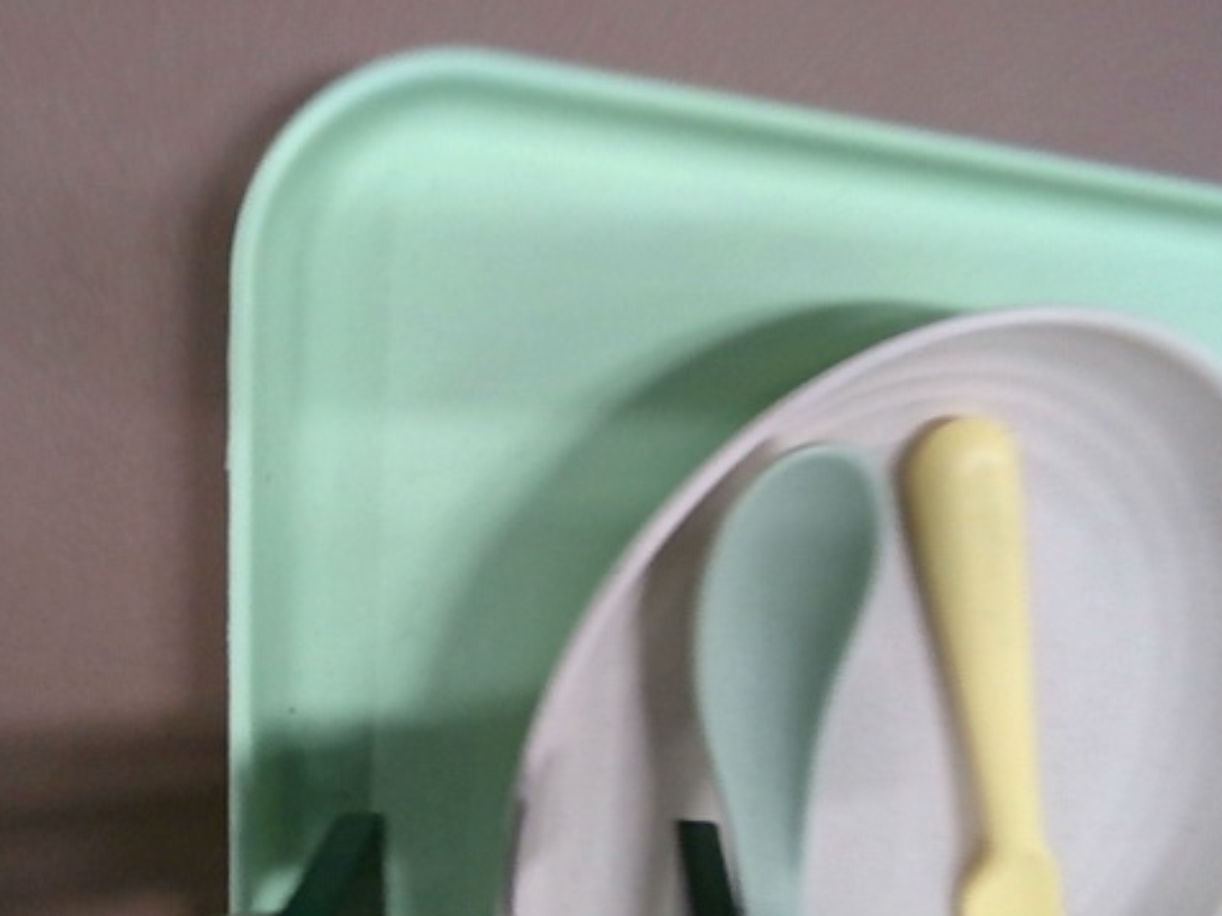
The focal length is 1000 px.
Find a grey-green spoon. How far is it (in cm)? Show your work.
Location: (796, 546)
Edge pixels: (732, 829), (815, 447)
Apparent size = sqrt((815 - 732)**2 + (829 - 447)**2) = 391 px
True size ~ 7.2 cm
Distance = focal length * true size / apparent size = 1000 * 7.2 / 391 = 18.4 cm
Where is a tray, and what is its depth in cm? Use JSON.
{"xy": [526, 279], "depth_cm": 15.9}
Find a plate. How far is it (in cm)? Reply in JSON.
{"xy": [1166, 521], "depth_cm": 21.9}
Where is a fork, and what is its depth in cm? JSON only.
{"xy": [960, 469], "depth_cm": 18.7}
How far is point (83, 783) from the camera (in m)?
0.16
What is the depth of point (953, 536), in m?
0.19
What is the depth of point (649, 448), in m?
0.18
